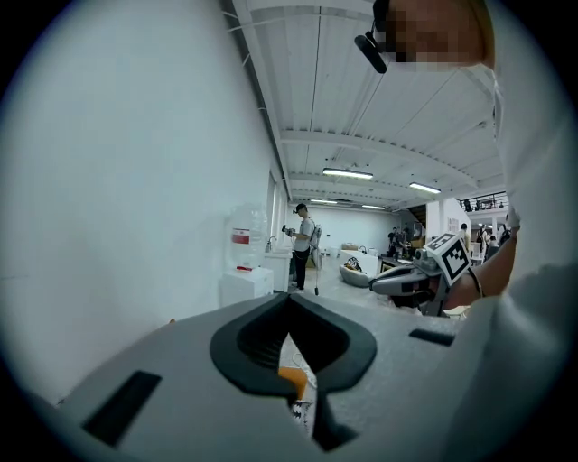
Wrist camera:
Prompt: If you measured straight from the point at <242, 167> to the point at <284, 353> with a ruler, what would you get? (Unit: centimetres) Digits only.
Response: 197.2

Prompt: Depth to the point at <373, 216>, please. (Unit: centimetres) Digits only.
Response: 414.9

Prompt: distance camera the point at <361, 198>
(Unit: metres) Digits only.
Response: 3.980

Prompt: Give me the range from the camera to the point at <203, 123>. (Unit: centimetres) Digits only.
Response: 62.0

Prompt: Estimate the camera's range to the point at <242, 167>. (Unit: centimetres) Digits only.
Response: 122.8

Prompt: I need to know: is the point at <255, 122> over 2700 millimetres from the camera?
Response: no

